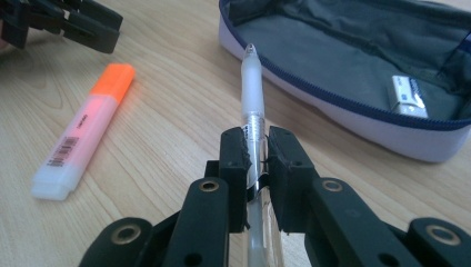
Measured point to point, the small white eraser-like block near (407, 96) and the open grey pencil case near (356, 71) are five centimetres apart.
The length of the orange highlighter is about twelve centimetres.
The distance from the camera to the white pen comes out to eleven centimetres.
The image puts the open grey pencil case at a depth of twenty-one centimetres.
